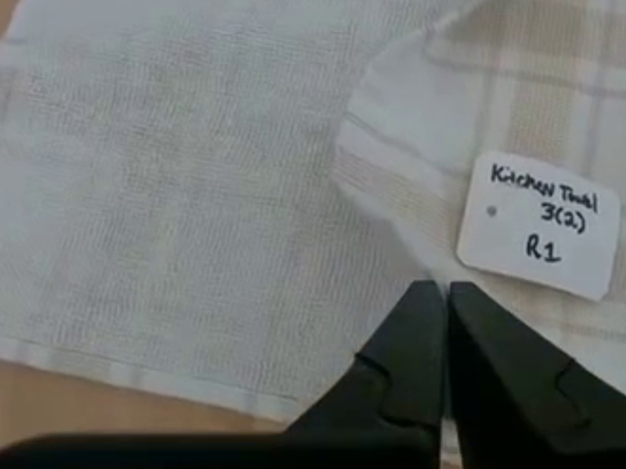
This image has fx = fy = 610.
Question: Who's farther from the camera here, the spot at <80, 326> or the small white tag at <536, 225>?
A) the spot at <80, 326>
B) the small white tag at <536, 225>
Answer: A

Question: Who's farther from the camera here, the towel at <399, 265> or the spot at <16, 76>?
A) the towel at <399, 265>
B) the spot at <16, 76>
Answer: B

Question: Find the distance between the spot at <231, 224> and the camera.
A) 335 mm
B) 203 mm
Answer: B

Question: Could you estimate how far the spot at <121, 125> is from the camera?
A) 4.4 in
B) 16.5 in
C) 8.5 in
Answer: C

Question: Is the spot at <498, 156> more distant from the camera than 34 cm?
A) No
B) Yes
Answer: A

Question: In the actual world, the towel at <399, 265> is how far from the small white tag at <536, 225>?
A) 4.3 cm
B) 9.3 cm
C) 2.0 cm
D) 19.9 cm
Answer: A

